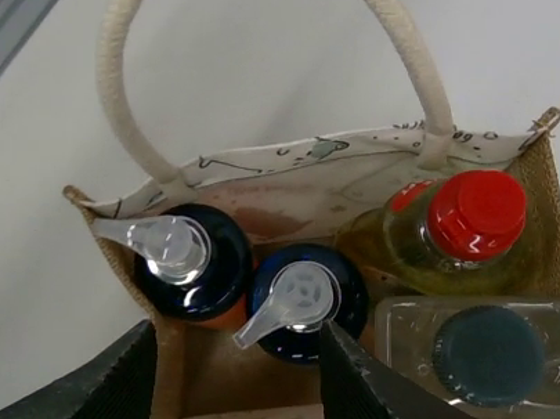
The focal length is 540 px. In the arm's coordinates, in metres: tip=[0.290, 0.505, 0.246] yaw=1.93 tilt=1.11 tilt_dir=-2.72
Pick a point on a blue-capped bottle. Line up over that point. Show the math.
Blue-capped bottle: pixel (306, 285)
Where the gripper would land: (254, 341)
Gap right in the picture ≈ 0.019 m
Gap up in the picture ≈ 0.020 m
Picture right, in the arm's axes = (cos(yaw), sin(yaw)) = (cos(1.93), sin(1.93)) = (-0.352, 0.936)
Picture up, in the arm's axes = (-sin(yaw), cos(yaw)) = (-0.936, -0.352)
Move = gap right × picture right + gap up × picture up = 0.019 × (-0.352, 0.936) + 0.020 × (-0.936, -0.352) = (-0.025, 0.011) m
Target = tip + move = (0.290, 0.505) + (-0.025, 0.011) = (0.265, 0.516) m
Length of the move = √((-0.025)² + 0.011²) = 0.027 m
Already lined up (within 0.02 m)? 0.027 ≥ 0.02, so no
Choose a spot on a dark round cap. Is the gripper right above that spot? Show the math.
Dark round cap: pixel (487, 347)
Where the gripper would land: (254, 341)
Gap right in the picture ≈ 0.080 m
Gap up in the picture ≈ -0.003 m
Picture right, in the arm's axes = (cos(yaw), sin(yaw)) = (cos(1.93), sin(1.93)) = (-0.352, 0.936)
Picture up, in the arm's axes = (-sin(yaw), cos(yaw)) = (-0.936, -0.352)
Move = gap right × picture right + gap up × picture up = 0.080 × (-0.352, 0.936) + (-0.003) × (-0.936, -0.352) = (-0.025, 0.076) m
Target = tip + move = (0.290, 0.505) + (-0.025, 0.076) = (0.265, 0.581) m
Length of the move = √((-0.025)² + 0.076²) = 0.080 m
Lined up (within 0.02 m)? 0.080 ≥ 0.02, so no
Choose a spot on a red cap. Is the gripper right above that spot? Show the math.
Red cap: pixel (477, 209)
Where the gripper would land: (254, 341)
Gap right in the picture ≈ 0.073 m
Gap up in the picture ≈ 0.039 m
Picture right, in the arm's axes = (cos(yaw), sin(yaw)) = (cos(1.93), sin(1.93)) = (-0.352, 0.936)
Picture up, in the arm's axes = (-sin(yaw), cos(yaw)) = (-0.936, -0.352)
Move = gap right × picture right + gap up × picture up = 0.073 × (-0.352, 0.936) + 0.039 × (-0.936, -0.352) = (-0.062, 0.055) m
Target = tip + move = (0.290, 0.505) + (-0.062, 0.055) = (0.228, 0.560) m
Length of the move = √((-0.062)² + 0.055²) = 0.083 m
Lined up (within 0.02 m)? 0.083 ≥ 0.02, so no
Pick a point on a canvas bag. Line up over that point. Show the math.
Canvas bag: pixel (284, 191)
Where the gripper would land: (254, 341)
Gap right in the picture ≈ 0.008 m
Gap up in the picture ≈ 0.082 m
Picture right, in the arm's axes = (cos(yaw), sin(yaw)) = (cos(1.93), sin(1.93)) = (-0.352, 0.936)
Picture up, in the arm's axes = (-sin(yaw), cos(yaw)) = (-0.936, -0.352)
Move = gap right × picture right + gap up × picture up = 0.008 × (-0.352, 0.936) + 0.082 × (-0.936, -0.352) = (-0.080, -0.021) m
Target = tip + move = (0.290, 0.505) + (-0.080, -0.021) = (0.210, 0.484) m
Length of the move = √((-0.080)² + (-0.021)²) = 0.083 m
Already lined up (within 0.02 m)? 0.083 ≥ 0.02, so no
